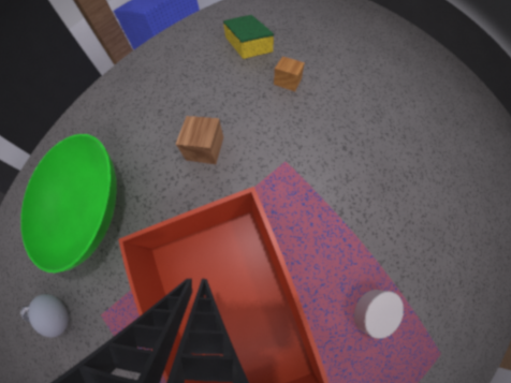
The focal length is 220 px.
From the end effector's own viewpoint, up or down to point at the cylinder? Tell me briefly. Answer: Direction: down.
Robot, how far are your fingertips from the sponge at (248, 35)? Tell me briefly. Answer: About 13.5 inches straight-line.
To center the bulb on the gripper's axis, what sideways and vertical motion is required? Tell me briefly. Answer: It needs 8.0 inches left and 3.5 inches down.
